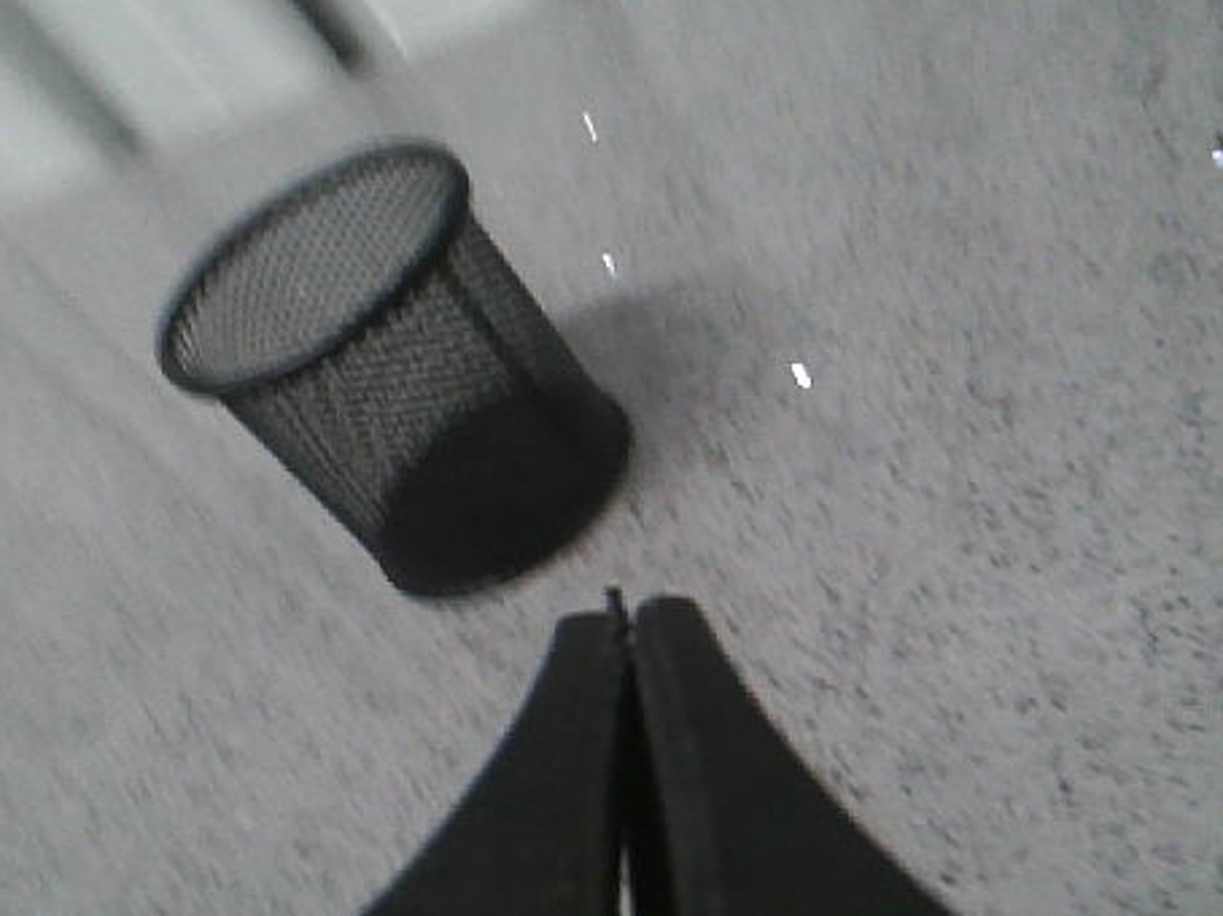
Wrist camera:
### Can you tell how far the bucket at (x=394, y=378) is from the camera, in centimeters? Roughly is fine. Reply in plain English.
The bucket at (x=394, y=378) appears at a camera distance of 31 centimeters.

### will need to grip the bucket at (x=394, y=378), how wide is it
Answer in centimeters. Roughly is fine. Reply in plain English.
The bucket at (x=394, y=378) has a width of 7 centimeters.

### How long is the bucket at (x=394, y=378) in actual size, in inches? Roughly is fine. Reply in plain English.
At its longest, the bucket at (x=394, y=378) measures roughly 5 inches.

